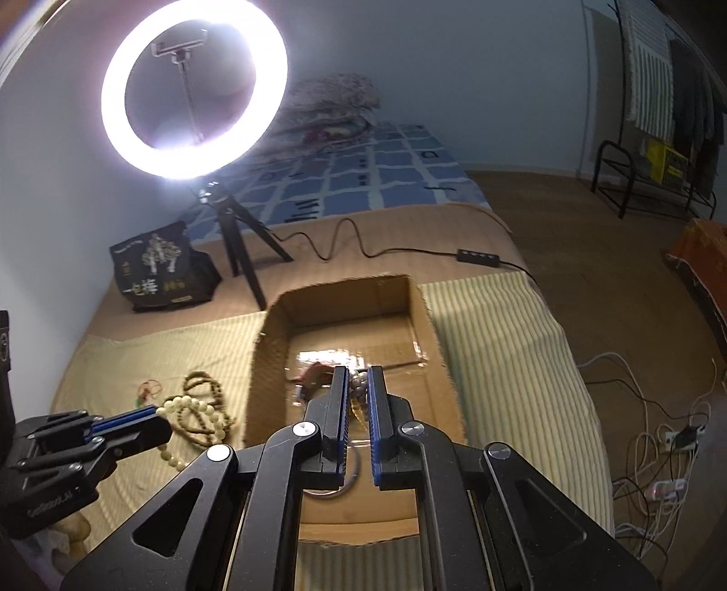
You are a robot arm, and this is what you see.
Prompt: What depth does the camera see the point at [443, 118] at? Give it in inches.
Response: I'd estimate 49.4 in.

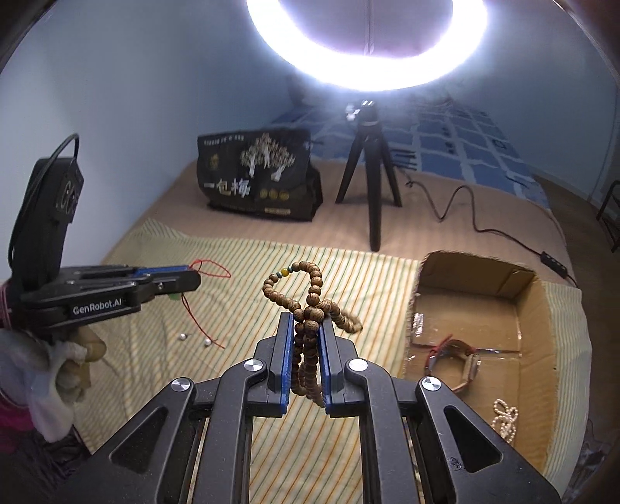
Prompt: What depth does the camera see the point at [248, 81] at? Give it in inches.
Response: I'd estimate 27.7 in.

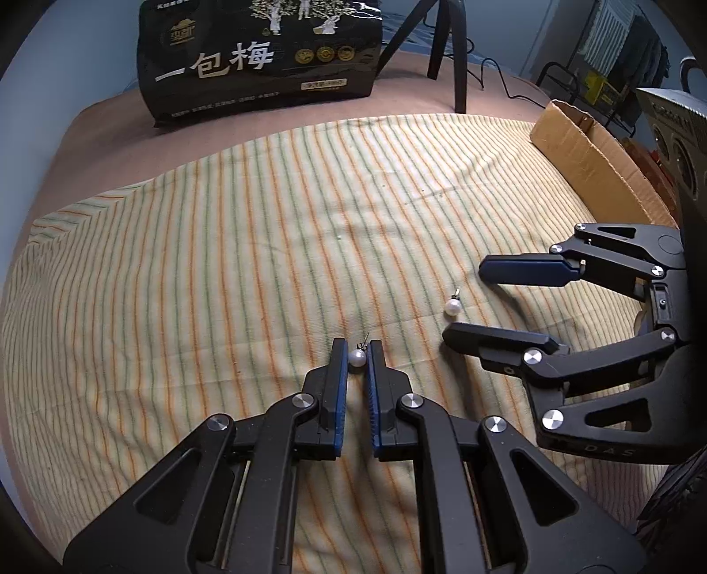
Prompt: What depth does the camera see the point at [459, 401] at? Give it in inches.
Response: I'd estimate 4.6 in.

